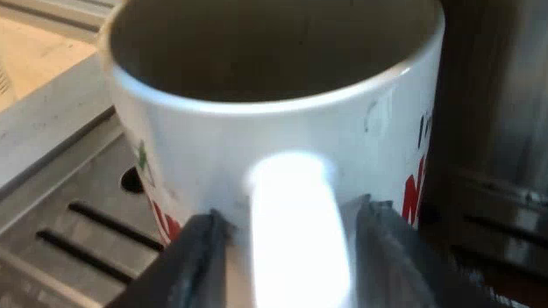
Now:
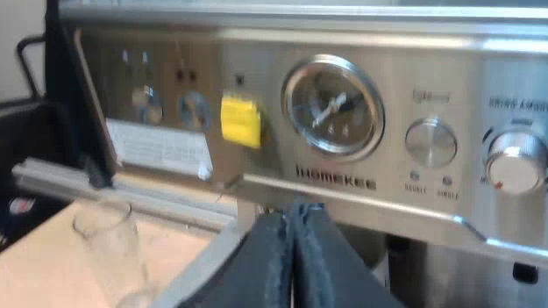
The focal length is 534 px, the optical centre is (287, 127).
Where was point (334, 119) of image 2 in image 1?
out of view
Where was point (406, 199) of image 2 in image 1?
out of view
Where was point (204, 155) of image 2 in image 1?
out of view
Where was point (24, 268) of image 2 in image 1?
out of view
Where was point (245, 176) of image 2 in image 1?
out of view
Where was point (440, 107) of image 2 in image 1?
out of view
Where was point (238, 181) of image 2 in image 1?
out of view
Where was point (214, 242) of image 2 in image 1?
hidden
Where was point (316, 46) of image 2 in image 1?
out of view
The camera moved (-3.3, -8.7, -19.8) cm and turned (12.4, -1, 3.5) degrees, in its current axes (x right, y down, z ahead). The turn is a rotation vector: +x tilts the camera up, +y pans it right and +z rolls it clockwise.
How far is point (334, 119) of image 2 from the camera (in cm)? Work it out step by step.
In image 1: out of view, so can't triangulate
Depth by eye ≈ 23.5 cm
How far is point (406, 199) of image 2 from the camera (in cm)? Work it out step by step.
In image 1: out of view, so can't triangulate
Depth by eye ≈ 23.4 cm
